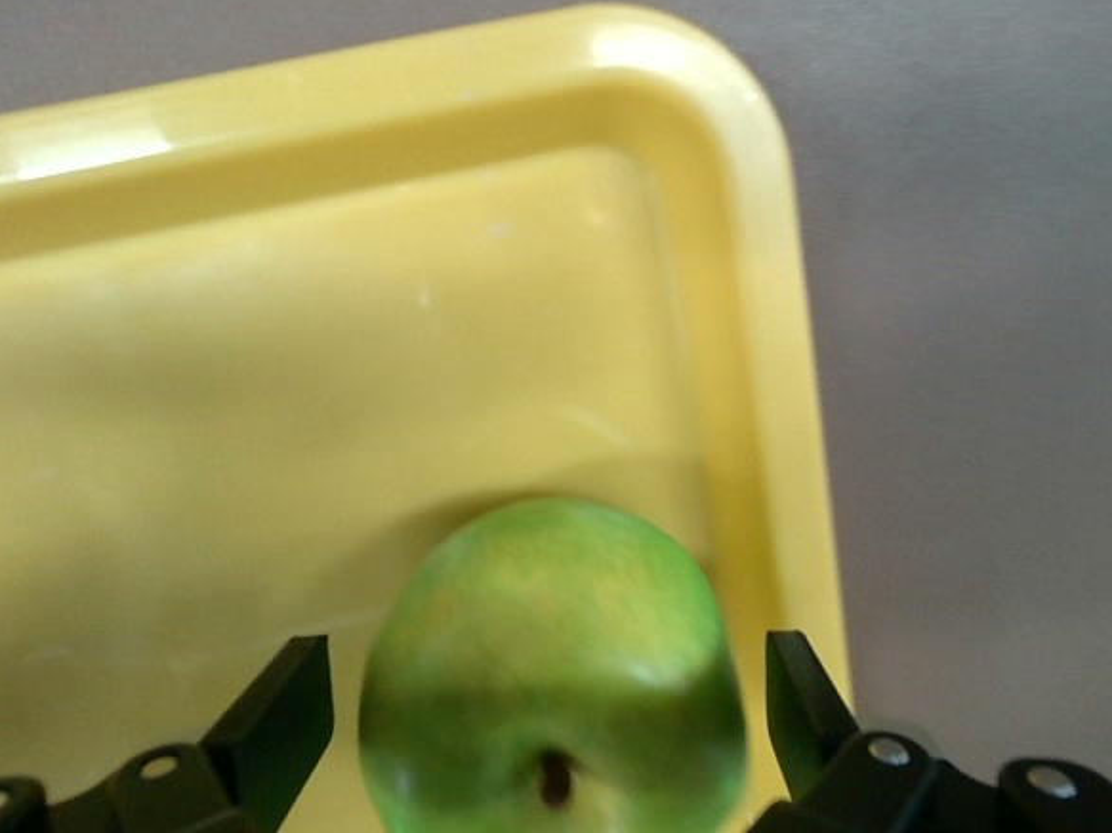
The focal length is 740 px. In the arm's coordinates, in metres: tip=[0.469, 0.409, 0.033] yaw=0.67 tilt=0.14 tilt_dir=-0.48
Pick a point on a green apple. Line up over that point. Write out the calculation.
Green apple: at (552, 681)
Where the gripper would land: (548, 647)
Gap right in the image ~ 0.001 m
Gap up in the image ~ 0.014 m (measured in the arm's xy plane; from this camera angle, the point appears below the landing spot)
Image right, in the arm's axes = (cos(yaw), sin(yaw)) = (cos(0.67), sin(0.67)) = (0.784, 0.621)
Image up, in the arm's axes = (-sin(yaw), cos(yaw)) = (-0.621, 0.784)
Move = gap right * image right + gap up * image up = 0.001 * (0.784, 0.621) + 0.014 * (-0.621, 0.784) = (-0.008, 0.012) m
Goal = tip + move = (0.469, 0.409) + (-0.008, 0.012) = (0.461, 0.421) m
Length of the move = sqrt((-0.008)**2 + 0.012**2) = 0.014 m
Already lined up (within 0.02 m)? 0.014 < 0.02, so yes
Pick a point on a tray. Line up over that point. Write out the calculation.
Tray: at (323, 307)
Where the gripper would land: (548, 647)
Gap right in the image ~ -0.051 m
Gap up in the image ~ 0.072 m
Image right, in the arm's axes = (cos(yaw), sin(yaw)) = (cos(0.67), sin(0.67)) = (0.784, 0.621)
Image up, in the arm's axes = (-sin(yaw), cos(yaw)) = (-0.621, 0.784)
Move = gap right * image right + gap up * image up = -0.051 * (0.784, 0.621) + 0.072 * (-0.621, 0.784) = (-0.085, 0.025) m
Goal = tip + move = (0.469, 0.409) + (-0.085, 0.025) = (0.384, 0.434) m
Length of the move = sqrt((-0.085)**2 + 0.025**2) = 0.089 m
Already lined up (within 0.02 m)? 0.089 >= 0.02, so no
